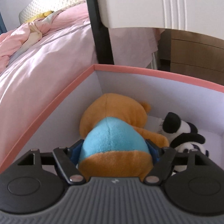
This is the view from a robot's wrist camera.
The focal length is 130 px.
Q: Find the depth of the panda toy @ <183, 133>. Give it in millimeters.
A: 186 millimeters
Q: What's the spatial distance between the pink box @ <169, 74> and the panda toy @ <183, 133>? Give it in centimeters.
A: 9.8 centimeters
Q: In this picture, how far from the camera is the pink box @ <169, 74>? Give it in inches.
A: 7.2 inches
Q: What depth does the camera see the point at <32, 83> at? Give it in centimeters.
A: 17.6 centimeters
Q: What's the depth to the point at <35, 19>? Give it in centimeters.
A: 91.8 centimeters
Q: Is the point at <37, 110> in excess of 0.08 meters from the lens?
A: Yes
